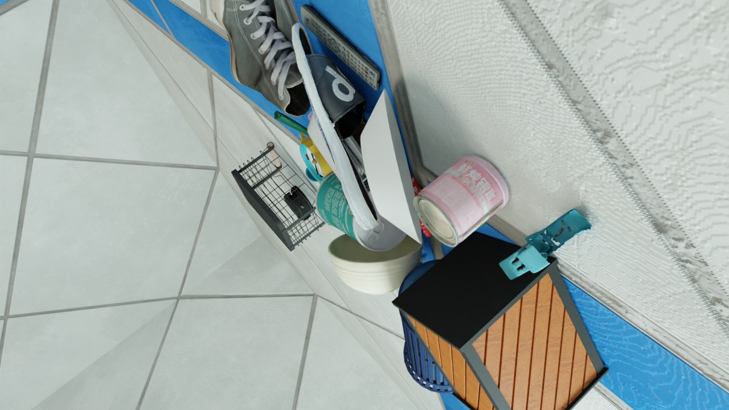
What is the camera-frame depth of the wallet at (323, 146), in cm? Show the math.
Edges: (308, 114), (364, 178)
Physical span parallel to the image plane ≈ 12.4 cm
Span in pixels = √((364 − 308)² + (178 − 114)²) = 85 px
Focal length ≈ 520 px
Distance from the camera = focal length × physical span ÷ span in pixels = 520 × 12.4 ÷ 85 = 75.9 cm
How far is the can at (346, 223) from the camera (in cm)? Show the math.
Edges: (321, 183), (396, 246)
Physical span parallel to the image plane ≈ 15.5 cm
Span in pixels = √((396 − 321)² + (246 − 183)²) = 98 px
Distance from the camera = focal length × physical span ÷ span in pixels = 520 × 15.5 ÷ 98 = 82.2 cm
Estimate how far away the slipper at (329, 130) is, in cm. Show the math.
Edges: (300, 23), (366, 230)
Physical span parallel to the image plane ≈ 26.8 cm
Span in pixels = √((366 − 300)² + (230 − 23)²) = 217 px
Distance from the camera = focal length × physical span ÷ span in pixels = 520 × 26.8 ÷ 217 = 64.2 cm
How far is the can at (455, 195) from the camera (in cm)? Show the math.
Edges: (426, 228), (498, 170)
Physical span parallel to the image plane ≈ 9.5 cm
Span in pixels = √((498 − 426)² + (228 − 170)²) = 92 px
Distance from the camera = focal length × physical span ÷ span in pixels = 520 × 9.5 ÷ 92 = 53.7 cm
